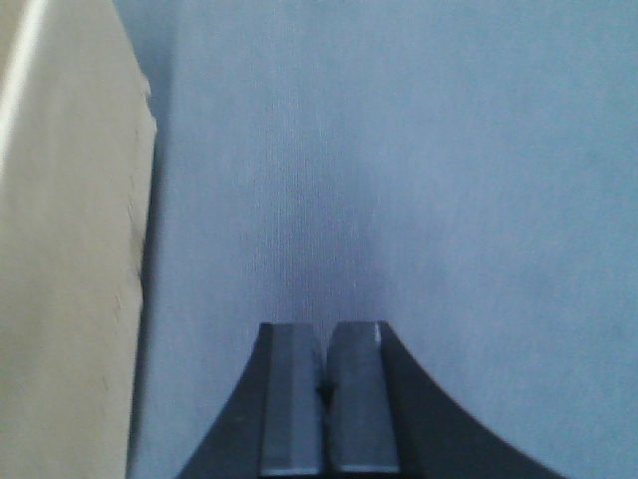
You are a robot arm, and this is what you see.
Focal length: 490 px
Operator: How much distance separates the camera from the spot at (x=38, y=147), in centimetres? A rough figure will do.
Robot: about 16 cm
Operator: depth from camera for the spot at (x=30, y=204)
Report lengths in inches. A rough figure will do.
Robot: about 6 in
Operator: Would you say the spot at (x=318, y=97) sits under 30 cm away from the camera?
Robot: nope
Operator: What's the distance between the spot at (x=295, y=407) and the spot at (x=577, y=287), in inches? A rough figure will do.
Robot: about 14 in
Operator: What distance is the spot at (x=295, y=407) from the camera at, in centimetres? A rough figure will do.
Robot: about 8 cm
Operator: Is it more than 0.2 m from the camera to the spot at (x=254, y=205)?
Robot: yep
